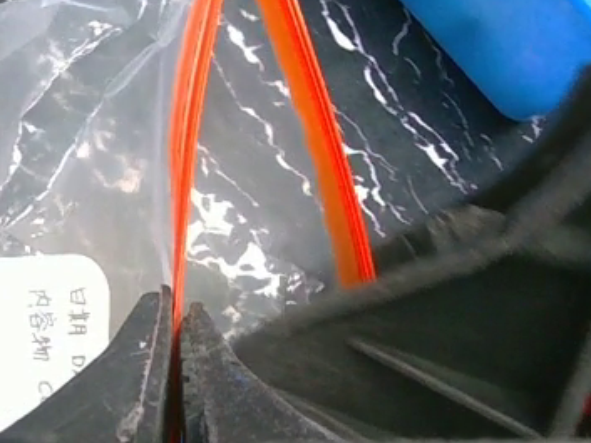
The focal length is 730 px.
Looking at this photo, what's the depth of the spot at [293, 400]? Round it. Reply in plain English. The spot at [293, 400] is at a depth of 18cm.
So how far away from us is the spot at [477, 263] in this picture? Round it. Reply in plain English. Relative to the camera, the spot at [477, 263] sits at a depth of 16cm.
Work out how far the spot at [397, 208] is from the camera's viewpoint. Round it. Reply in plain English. The spot at [397, 208] is at a depth of 47cm.
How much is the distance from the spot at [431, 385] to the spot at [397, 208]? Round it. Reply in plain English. The 3D distance between the spot at [431, 385] and the spot at [397, 208] comes to 30cm.
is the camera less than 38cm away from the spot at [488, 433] Yep.
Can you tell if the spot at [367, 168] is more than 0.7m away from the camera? Nope.
